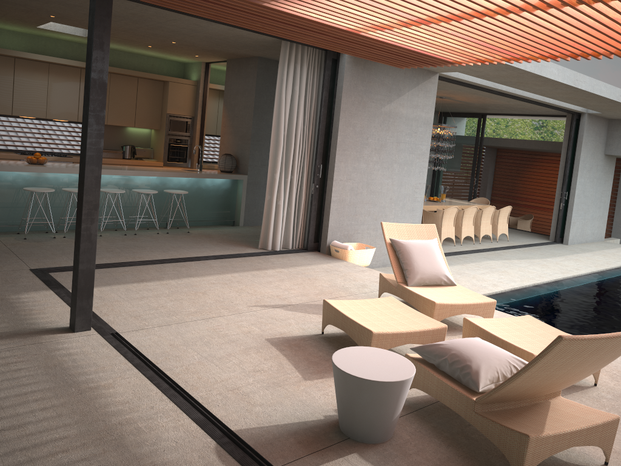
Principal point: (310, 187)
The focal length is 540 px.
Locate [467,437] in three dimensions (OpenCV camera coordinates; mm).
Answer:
(902, 1437, 3084)

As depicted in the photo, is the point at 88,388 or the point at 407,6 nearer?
the point at 88,388

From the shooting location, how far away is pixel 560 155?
17.9 m

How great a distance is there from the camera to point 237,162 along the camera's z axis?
9603 mm

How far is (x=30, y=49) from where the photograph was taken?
30.4ft

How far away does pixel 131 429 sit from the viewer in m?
2.80

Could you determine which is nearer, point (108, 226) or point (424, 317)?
point (424, 317)

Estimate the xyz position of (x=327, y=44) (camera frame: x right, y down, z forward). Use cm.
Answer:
(20, -171, 641)

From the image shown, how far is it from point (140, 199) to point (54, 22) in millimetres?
3271

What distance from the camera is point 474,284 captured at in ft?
26.8

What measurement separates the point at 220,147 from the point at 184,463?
7.85 metres

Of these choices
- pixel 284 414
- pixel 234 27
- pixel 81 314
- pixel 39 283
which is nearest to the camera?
pixel 284 414

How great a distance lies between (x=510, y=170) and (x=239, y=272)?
15339 mm

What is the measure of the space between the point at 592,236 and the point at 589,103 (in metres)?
4.67

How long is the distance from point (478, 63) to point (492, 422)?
4.99 meters

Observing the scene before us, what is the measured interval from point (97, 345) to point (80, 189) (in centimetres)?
113

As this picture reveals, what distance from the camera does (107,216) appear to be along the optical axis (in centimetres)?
799

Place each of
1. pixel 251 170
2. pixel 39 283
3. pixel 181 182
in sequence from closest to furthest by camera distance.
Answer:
pixel 39 283
pixel 181 182
pixel 251 170

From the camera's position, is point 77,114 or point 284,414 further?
point 77,114

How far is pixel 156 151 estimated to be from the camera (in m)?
10.7

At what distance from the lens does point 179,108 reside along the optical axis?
1055cm

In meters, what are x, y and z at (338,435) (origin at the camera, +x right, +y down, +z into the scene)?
(0.15, 1.37, 2.97)

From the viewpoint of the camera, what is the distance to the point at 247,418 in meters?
3.06
